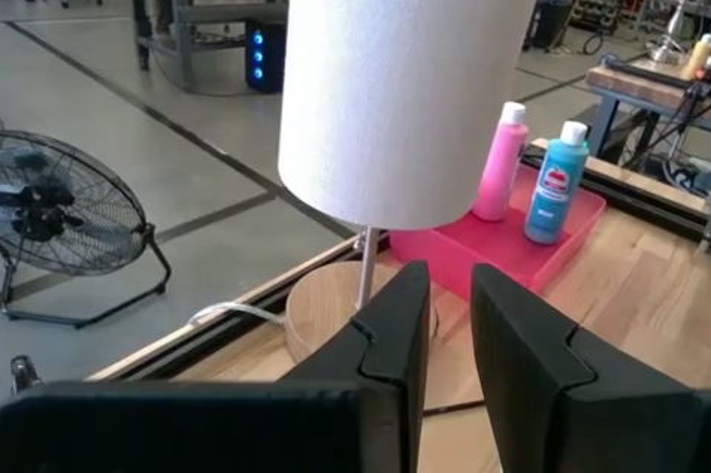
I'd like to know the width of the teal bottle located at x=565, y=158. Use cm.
4.8 centimetres
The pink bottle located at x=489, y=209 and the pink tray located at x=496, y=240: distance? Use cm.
5.3 centimetres
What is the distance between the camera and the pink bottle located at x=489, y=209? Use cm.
68.1 centimetres
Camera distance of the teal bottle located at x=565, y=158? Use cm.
59.4 centimetres
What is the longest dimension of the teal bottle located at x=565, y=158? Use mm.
163 millimetres
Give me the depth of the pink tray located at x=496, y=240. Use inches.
25.5 inches
